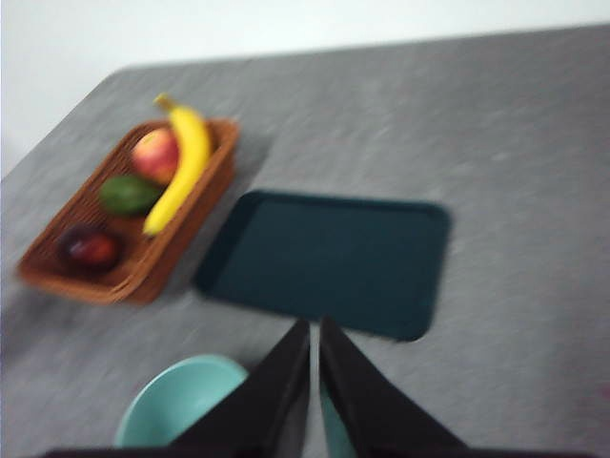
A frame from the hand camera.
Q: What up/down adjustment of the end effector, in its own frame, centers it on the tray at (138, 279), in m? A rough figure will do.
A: Down 0.14 meters.
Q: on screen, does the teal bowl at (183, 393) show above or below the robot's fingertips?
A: Below.
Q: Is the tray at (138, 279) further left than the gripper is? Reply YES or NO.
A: YES.
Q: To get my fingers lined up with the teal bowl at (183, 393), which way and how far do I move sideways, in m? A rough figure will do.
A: Left 0.12 meters.
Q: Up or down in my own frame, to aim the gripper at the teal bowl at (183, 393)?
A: Down.
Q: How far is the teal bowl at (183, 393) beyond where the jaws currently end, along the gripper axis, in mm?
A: 202 millimeters.
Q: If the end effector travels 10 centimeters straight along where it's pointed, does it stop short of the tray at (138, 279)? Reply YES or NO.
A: YES.
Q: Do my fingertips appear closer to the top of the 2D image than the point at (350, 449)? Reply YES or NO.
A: YES.
